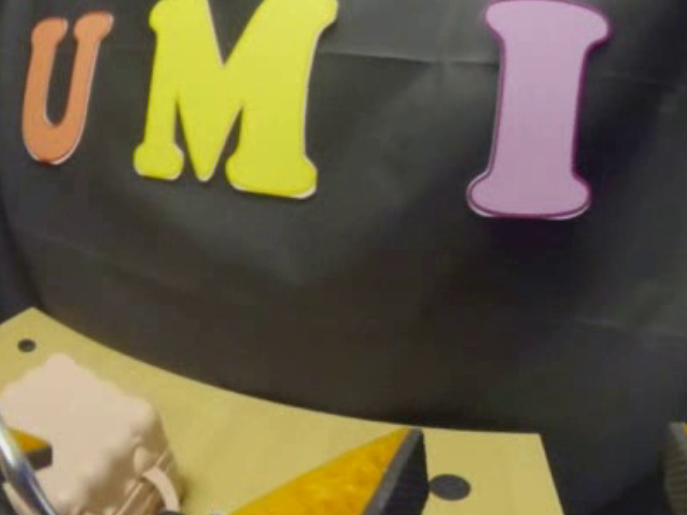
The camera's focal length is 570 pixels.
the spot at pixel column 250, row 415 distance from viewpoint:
863 millimeters
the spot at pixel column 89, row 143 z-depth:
871 millimeters
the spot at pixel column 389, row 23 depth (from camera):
720 millimeters
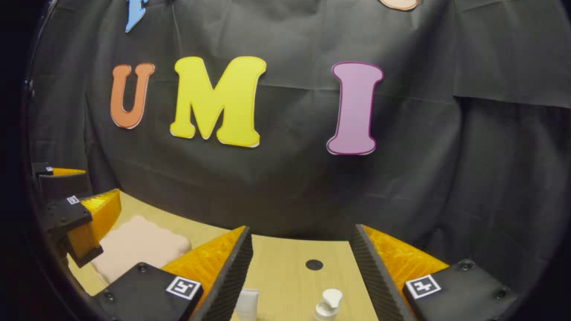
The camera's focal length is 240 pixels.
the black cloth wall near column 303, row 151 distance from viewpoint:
772 millimeters
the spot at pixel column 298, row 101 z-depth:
738 millimeters
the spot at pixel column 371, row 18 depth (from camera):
658 millimeters
